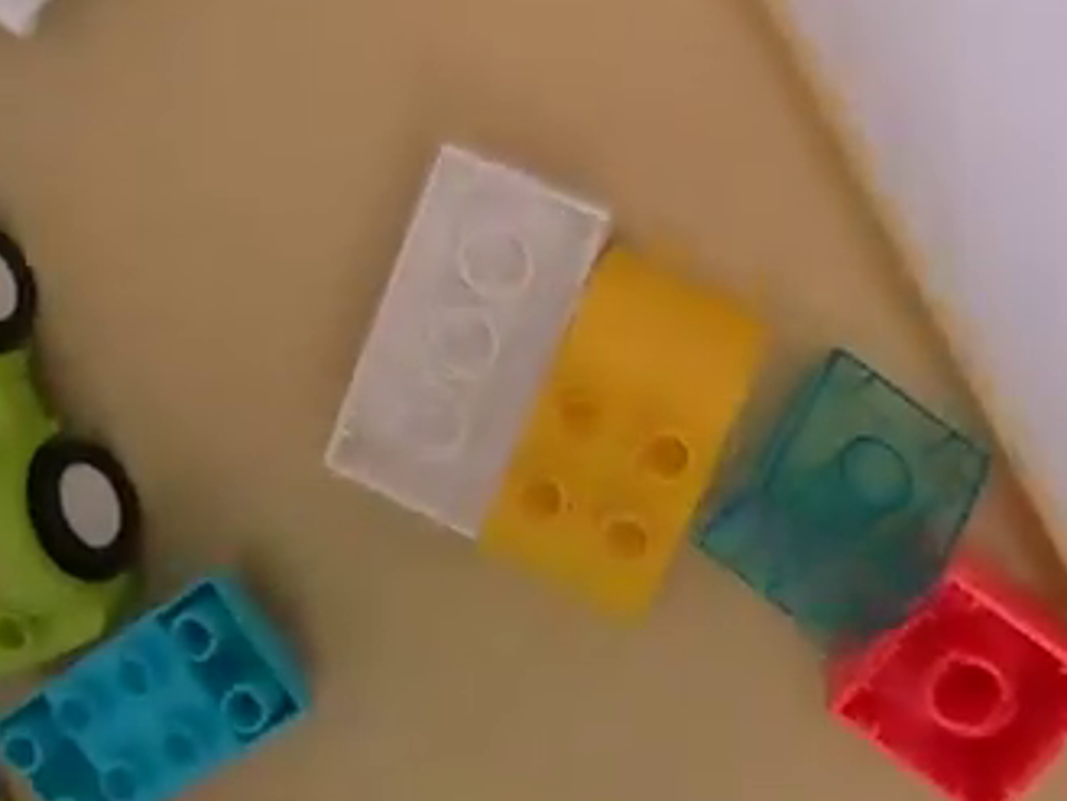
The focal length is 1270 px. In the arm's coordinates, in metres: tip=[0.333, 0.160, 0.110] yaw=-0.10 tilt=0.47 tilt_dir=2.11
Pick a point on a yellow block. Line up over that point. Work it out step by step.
Yellow block: at (630, 426)
Spot straight below the gripper: (738, 377)
Gap right in the image ≈ -0.017 m
Gap up in the image ≈ -0.008 m
Image right, in the arm's axes = (cos(yaw), sin(yaw)) = (cos(-0.10), sin(-0.10)) = (0.995, -0.100)
Image up, in the arm's axes = (-sin(yaw), cos(yaw)) = (0.100, 0.995)
Move = gap right × image right + gap up × image up = -0.017 × (0.995, -0.100) + (-0.008) × (0.100, 0.995) = (-0.018, -0.006) m
Goal = tip + move = (0.333, 0.160) + (-0.018, -0.006) = (0.315, 0.154) m
Distance to move = √((-0.018)² + (-0.006)²) = 0.019 m
Lined up to begin with (within 0.02 m)? 0.019 < 0.02, so yes
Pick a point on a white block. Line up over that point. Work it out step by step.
White block: at (468, 335)
Spot straight below the gripper: (738, 377)
Gap right in the image ≈ -0.049 m
Gap up in the image ≈ 0.005 m
Image right, in the arm's axes = (cos(yaw), sin(yaw)) = (cos(-0.10), sin(-0.10)) = (0.995, -0.100)
Image up, in the arm's axes = (-sin(yaw), cos(yaw)) = (0.100, 0.995)
Move = gap right × image right + gap up × image up = -0.049 × (0.995, -0.100) + 0.005 × (0.100, 0.995) = (-0.048, 0.010) m
Goal = tip + move = (0.333, 0.160) + (-0.048, 0.010) = (0.285, 0.170) m
Distance to move = √((-0.048)² + 0.010²) = 0.049 m
Lined up to begin with (within 0.02 m)? 0.049 ≥ 0.02, so no
